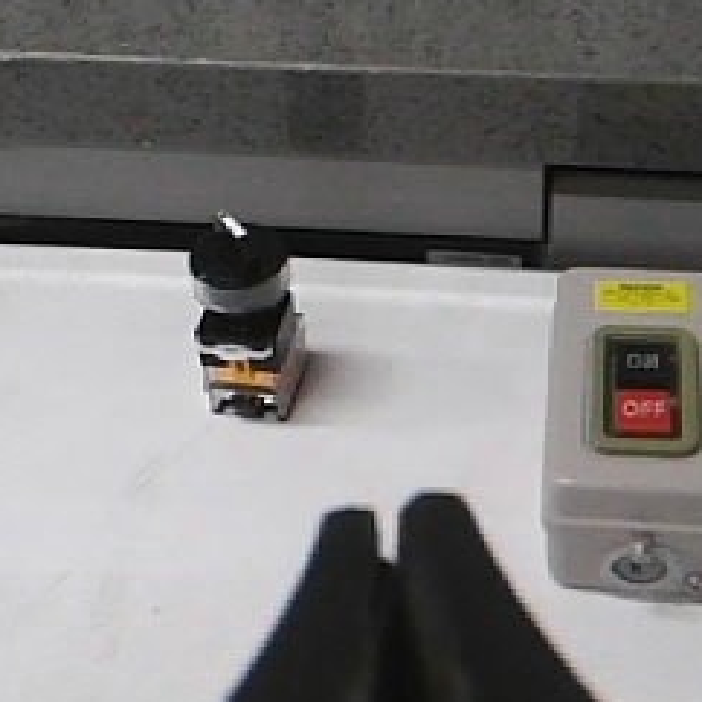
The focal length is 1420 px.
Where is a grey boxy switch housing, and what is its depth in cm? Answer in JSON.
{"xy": [645, 480], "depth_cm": 41.4}
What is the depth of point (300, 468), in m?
0.492
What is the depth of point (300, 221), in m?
0.581
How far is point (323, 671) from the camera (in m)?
0.085
